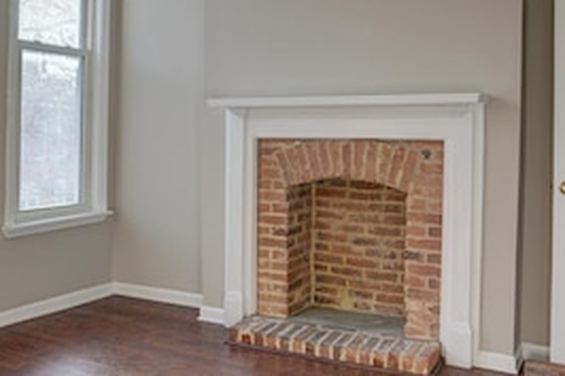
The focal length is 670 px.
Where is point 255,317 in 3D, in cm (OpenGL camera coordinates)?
(-17, -78, -415)

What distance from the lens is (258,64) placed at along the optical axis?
13.7 ft

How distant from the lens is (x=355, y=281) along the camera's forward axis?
4421mm

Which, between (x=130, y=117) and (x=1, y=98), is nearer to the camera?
(x=1, y=98)

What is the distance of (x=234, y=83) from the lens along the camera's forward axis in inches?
167

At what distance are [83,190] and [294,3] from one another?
6.64 ft

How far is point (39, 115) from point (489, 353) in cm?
309

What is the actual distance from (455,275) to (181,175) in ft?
6.68

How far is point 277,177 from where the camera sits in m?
4.13

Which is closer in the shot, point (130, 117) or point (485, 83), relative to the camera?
point (485, 83)

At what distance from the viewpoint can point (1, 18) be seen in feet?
13.0

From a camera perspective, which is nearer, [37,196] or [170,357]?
[170,357]

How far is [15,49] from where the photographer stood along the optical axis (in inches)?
161

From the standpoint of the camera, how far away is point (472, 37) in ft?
11.8

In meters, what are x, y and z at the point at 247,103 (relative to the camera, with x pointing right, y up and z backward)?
(-0.21, 0.52, -4.03)

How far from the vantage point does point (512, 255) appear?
3571mm

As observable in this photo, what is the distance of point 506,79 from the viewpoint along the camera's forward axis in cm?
353

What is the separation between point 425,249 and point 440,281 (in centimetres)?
18

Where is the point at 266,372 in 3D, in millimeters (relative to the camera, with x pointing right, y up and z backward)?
(-87, -938, -3513)

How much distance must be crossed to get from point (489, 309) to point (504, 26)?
1479 millimetres

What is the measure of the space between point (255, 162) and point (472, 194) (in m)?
1.31
